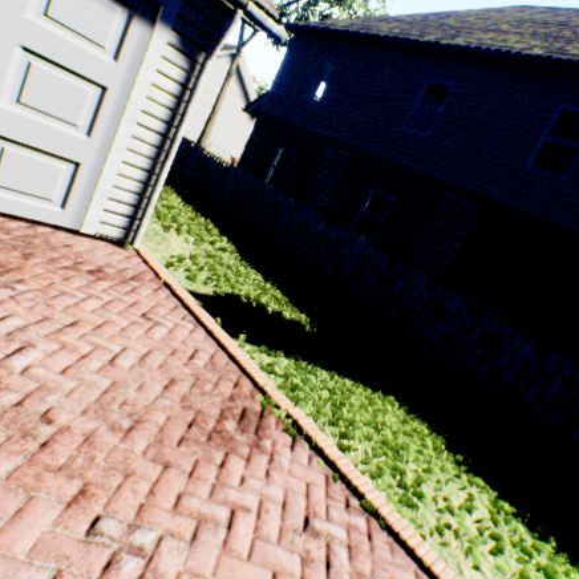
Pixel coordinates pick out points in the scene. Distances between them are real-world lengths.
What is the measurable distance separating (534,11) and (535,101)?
7.73 metres

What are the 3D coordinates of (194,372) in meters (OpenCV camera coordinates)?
(-0.85, 0.75, 3.94)

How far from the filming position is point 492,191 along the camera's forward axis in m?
10.4

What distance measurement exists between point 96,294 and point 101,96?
92.5 inches

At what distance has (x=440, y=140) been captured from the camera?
38.3ft

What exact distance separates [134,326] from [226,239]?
162 inches

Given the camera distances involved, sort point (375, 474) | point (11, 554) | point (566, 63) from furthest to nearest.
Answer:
point (566, 63)
point (375, 474)
point (11, 554)

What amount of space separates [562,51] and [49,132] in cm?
1150

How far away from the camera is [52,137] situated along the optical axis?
4.95m

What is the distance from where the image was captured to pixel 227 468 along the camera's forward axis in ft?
9.89

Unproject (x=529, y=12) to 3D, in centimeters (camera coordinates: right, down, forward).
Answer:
(861, -992, 1455)

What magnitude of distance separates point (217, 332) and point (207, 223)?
4416 mm

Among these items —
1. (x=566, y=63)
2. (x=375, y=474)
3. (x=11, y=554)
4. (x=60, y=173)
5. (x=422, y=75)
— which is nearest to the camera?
(x=11, y=554)

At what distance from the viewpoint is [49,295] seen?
404 centimetres

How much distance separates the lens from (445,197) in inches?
444

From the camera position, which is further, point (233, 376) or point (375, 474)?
point (233, 376)

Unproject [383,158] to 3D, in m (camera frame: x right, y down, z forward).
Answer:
(2.94, -4.05, 12.94)

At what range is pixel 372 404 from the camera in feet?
15.9

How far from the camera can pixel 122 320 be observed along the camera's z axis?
4.21 metres

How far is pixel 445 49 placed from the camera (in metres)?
11.5

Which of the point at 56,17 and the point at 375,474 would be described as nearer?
the point at 375,474

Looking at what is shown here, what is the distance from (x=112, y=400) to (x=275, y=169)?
15.0 metres

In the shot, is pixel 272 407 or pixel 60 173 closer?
pixel 272 407
